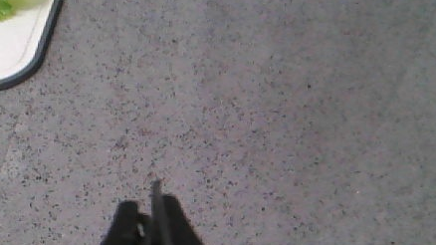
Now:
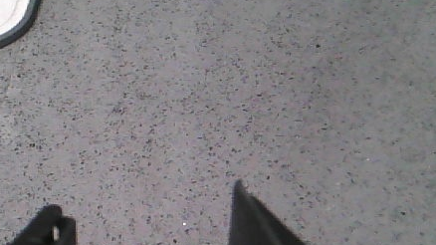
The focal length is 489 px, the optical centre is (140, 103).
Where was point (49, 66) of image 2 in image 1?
[55, 104]
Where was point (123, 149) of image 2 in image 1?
[125, 182]
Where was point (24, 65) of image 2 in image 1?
[32, 103]
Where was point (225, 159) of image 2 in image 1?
[222, 192]
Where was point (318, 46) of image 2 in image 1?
[309, 86]
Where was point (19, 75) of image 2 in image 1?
[27, 112]
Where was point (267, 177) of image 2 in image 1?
[262, 209]
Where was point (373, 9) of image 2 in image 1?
[360, 53]
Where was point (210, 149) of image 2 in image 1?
[208, 182]
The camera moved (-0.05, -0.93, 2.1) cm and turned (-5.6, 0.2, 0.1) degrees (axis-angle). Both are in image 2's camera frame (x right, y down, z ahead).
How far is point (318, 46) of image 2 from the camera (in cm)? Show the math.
Same point in image 1: (309, 86)
Lens distortion: small
Corrected for the turn = (309, 86) rotated by (5.6, -0.2, -0.1) degrees = (308, 38)
Shift in x = 308 - 318 = -10 px
Pixels from centre = 308 - 140 = 168 px
Depth = (focal length * move right - pixels from centre * move ahead) / shift = (489 * (-0.05) - 168 * 2.1) / (-10) = (-24.45 - 352.8) / (-10) = -377.25 / (-10) = 37.7 cm
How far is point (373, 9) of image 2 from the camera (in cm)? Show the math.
Same point in image 1: (360, 53)
Lens distortion: small
Corrected for the turn = (360, 53) rotated by (5.6, -0.2, -0.1) degrees = (361, 4)
Shift in x = 361 - 373 = -12 px
Pixels from centre = 361 - 140 = 221 px
Depth = (focal length * move right - pixels from centre * move ahead) / shift = (489 * (-0.05) - 221 * 2.1) / (-12) = (-24.45 - 464.1) / (-12) = -488.55 / (-12) = 40.7 cm
